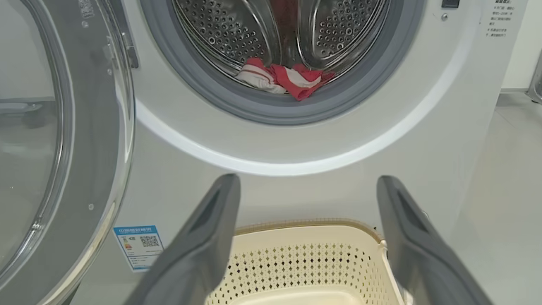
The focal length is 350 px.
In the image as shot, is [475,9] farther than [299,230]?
No

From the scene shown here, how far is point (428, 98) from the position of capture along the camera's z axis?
1.369 ft

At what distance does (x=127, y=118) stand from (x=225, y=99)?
0.550ft

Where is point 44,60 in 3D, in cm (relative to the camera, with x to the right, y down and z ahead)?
(-16.8, -6.9, 26.9)

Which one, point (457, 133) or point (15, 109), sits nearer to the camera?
point (15, 109)

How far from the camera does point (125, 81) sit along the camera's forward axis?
26.5 centimetres

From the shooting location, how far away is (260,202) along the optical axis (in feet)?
1.648

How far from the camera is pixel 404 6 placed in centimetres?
35.6

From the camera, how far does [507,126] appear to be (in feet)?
3.102

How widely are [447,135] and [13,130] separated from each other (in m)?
0.456

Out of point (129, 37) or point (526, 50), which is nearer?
point (129, 37)

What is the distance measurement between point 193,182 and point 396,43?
1.040 ft

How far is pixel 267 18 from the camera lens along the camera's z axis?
2.304ft

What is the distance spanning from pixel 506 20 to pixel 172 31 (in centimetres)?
37.7

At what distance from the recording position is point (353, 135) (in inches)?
18.03

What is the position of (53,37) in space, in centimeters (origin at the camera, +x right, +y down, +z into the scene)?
(-16.0, -8.5, 26.5)

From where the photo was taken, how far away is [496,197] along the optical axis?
2.318 ft

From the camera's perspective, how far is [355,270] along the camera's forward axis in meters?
0.517

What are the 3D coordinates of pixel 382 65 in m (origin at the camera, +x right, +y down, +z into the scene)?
(0.136, -0.105, 0.397)

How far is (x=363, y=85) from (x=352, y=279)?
0.987 ft

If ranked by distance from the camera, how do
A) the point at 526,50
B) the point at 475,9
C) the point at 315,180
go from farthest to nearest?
1. the point at 526,50
2. the point at 315,180
3. the point at 475,9

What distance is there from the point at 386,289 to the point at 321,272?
12.0 centimetres

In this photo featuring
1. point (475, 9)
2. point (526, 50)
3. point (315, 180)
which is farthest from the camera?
point (526, 50)
